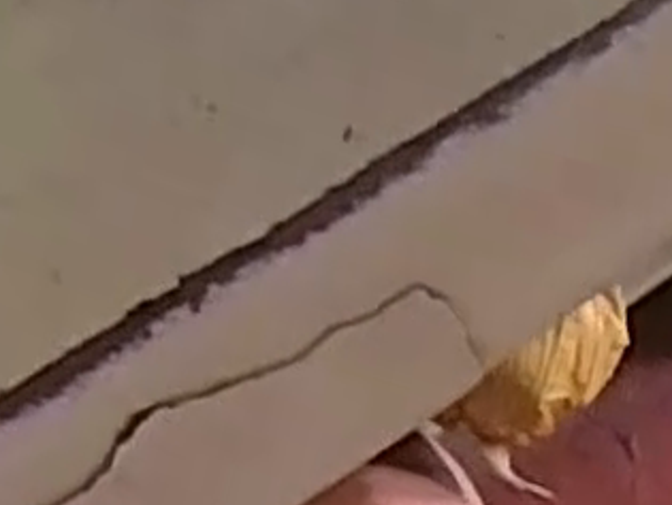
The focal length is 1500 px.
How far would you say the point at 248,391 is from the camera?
10.42 inches

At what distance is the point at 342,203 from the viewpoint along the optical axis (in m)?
0.26

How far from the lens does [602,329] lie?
1.483 feet

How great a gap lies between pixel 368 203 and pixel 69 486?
71mm

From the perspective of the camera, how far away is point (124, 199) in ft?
0.86

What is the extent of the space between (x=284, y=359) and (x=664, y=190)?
0.08 metres

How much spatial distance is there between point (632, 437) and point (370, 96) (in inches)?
31.23

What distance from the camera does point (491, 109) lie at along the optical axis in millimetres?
266

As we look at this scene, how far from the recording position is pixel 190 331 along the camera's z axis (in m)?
0.26

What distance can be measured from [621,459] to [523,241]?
0.77 m

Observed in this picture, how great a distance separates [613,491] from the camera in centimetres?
100.9

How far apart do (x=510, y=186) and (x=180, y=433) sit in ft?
0.24

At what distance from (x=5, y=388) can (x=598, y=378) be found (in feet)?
0.80

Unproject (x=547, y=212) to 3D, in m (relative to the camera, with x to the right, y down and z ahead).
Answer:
(0.039, -0.007, 0.274)

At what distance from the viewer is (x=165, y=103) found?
0.27m

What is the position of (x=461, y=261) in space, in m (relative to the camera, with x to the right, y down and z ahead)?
(0.023, 0.002, 0.271)

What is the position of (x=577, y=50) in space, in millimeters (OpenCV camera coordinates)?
(44, -37, 271)

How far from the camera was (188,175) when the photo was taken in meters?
0.27
